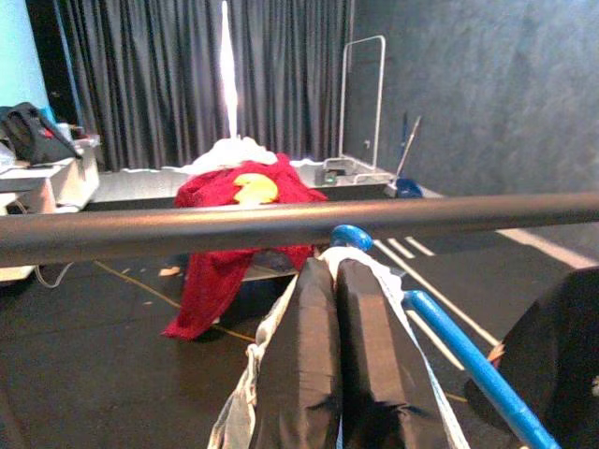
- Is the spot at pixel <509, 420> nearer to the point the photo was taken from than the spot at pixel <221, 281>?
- yes
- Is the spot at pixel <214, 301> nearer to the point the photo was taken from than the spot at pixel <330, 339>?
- no
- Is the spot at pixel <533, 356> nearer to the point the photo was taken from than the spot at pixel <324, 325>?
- no
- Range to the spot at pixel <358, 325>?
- approximately 69mm
